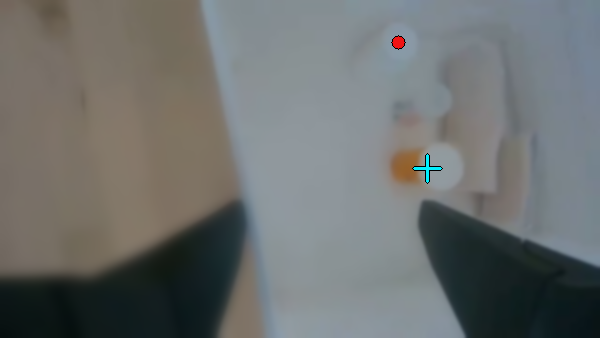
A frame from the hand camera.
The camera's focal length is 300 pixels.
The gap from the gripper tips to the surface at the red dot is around 23 cm.
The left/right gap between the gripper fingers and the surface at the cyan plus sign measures 11 cm right.
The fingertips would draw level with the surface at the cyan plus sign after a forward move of 18 cm.
